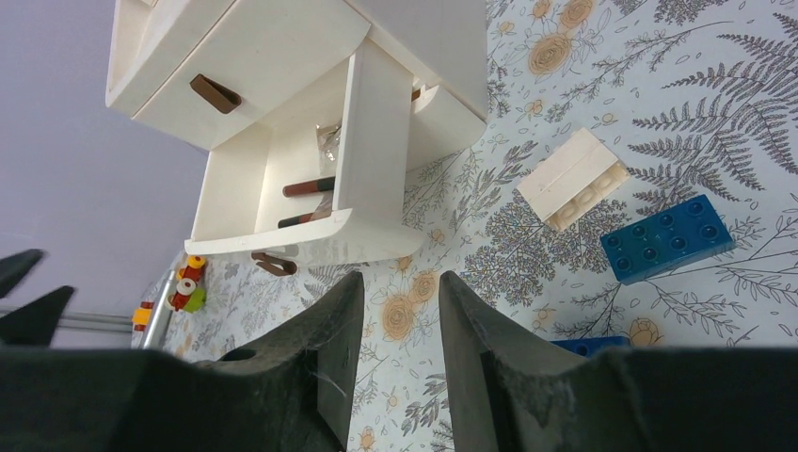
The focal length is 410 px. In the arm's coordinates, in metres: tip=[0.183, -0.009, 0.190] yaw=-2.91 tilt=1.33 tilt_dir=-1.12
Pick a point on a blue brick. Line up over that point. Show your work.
Blue brick: pixel (679, 235)
Where the gripper would land: (585, 330)
Gap right in the picture ≈ 0.069 m
Gap up in the picture ≈ 0.046 m
Picture right, in the arm's axes = (cos(yaw), sin(yaw)) = (cos(-2.91), sin(-2.91)) = (-0.973, -0.230)
Picture up, in the arm's axes = (-sin(yaw), cos(yaw)) = (0.230, -0.973)
Move = gap right * picture right + gap up * picture up = 0.069 * (-0.973, -0.230) + 0.046 * (0.230, -0.973) = (-0.057, -0.061) m
Goal = tip + move = (0.183, -0.009) + (-0.057, -0.061) = (0.126, -0.070) m
Length of the move = sqrt((-0.057)^2 + (-0.061)^2) = 0.083 m
Lined up to begin with (within 0.02 m)? 0.083 >= 0.02, so no
